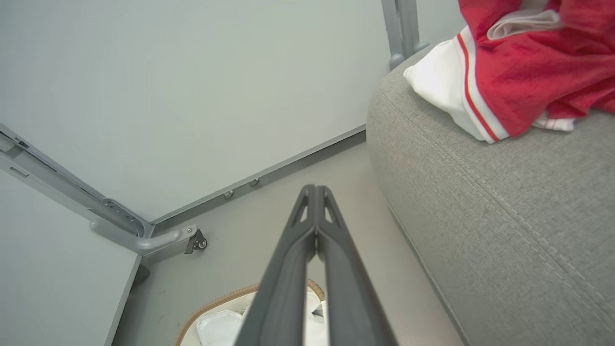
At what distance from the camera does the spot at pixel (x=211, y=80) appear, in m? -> 0.565 meters
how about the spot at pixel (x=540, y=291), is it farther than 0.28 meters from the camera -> Nope
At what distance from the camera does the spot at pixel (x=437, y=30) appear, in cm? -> 57.6 centimeters
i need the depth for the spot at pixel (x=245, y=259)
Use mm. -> 653 millimeters
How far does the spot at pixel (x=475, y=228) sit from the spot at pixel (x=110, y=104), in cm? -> 74.9 centimeters
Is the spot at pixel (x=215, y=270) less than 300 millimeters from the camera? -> Nope
